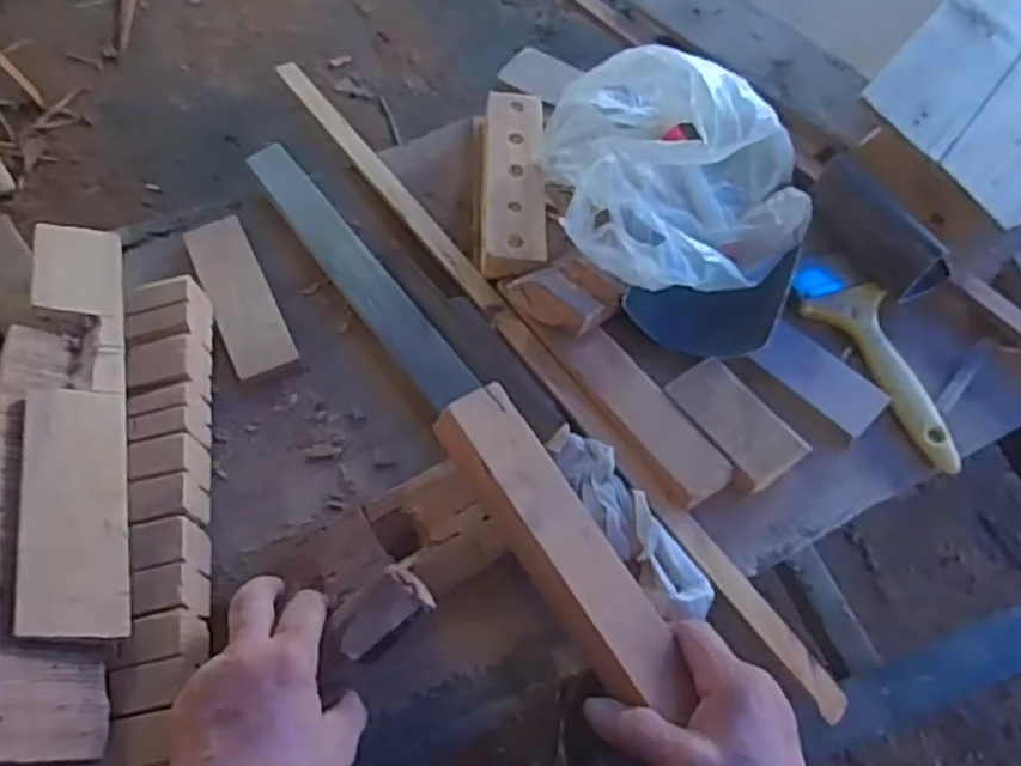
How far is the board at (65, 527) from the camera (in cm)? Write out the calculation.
Edges: (73, 389), (71, 638)
Real size ≈ 13.3 cm
Size in pixels = √((73 − 71)² + (638 − 389)²) = 249 px
Focal length ≈ 840 px
Distance from the camera = focal length × real size / size in pixels = 840 × 13.3 / 249 = 44.9 cm
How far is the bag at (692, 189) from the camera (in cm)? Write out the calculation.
Edges: (542, 168), (794, 168)
Real size ≈ 17.1 cm
Size in pixels = 794 − 542 = 252 px
Distance from the camera = focal length × real size / size in pixels = 840 × 17.1 / 252 = 57.0 cm
